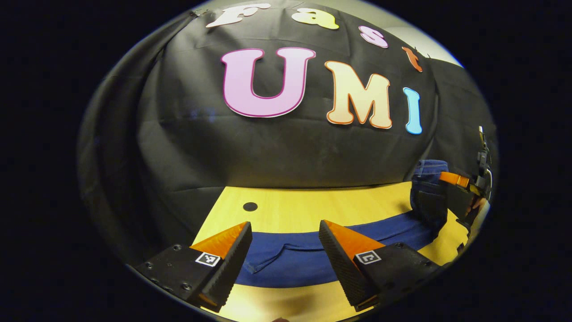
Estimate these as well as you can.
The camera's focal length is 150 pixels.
Pixel (322, 89) has a depth from the camera of 384 mm.
